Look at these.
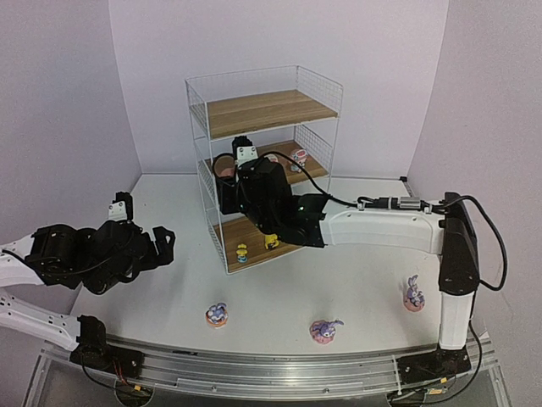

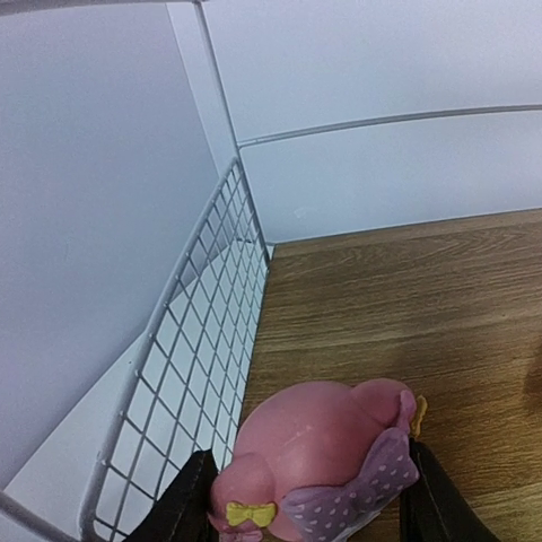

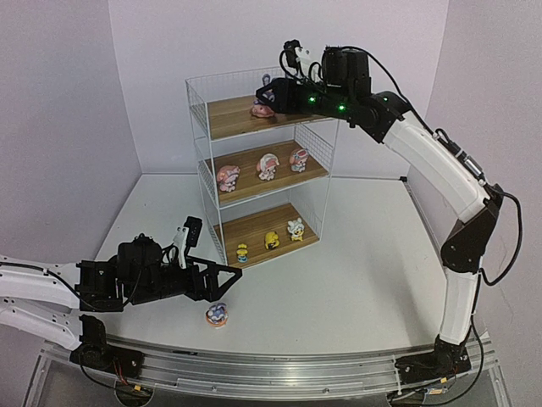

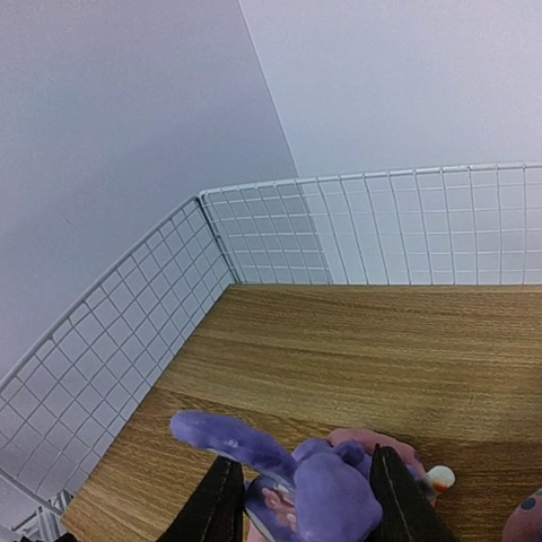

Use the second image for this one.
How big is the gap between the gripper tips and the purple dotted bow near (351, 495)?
approx. 1.0 inches
